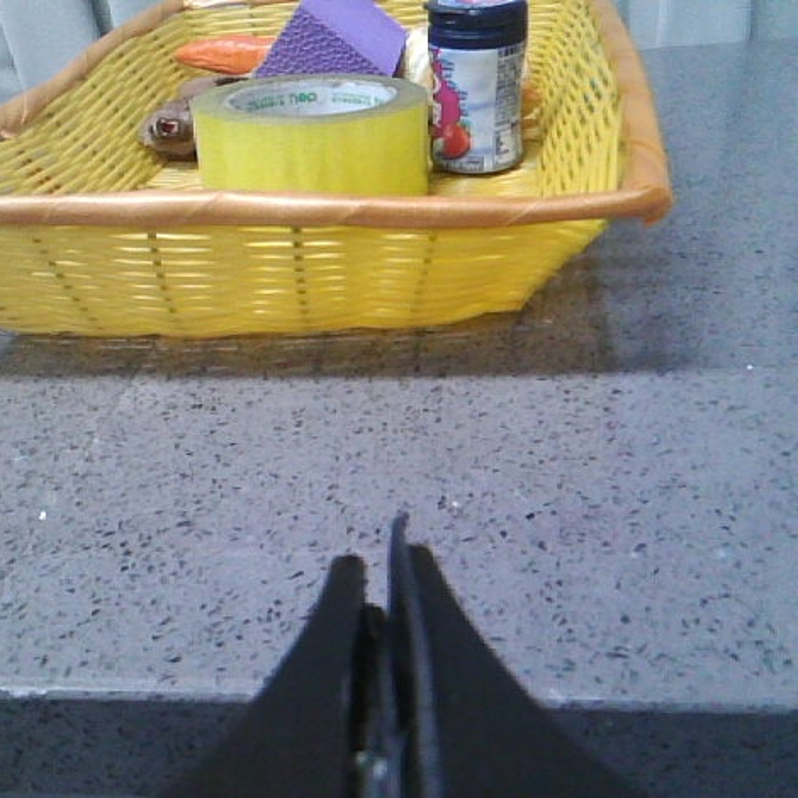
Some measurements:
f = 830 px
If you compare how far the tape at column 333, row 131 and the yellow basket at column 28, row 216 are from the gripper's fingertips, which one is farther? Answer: The tape.
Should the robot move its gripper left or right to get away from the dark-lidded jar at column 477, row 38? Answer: Left.
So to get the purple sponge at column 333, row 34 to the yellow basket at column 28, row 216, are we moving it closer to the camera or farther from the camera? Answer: Closer.
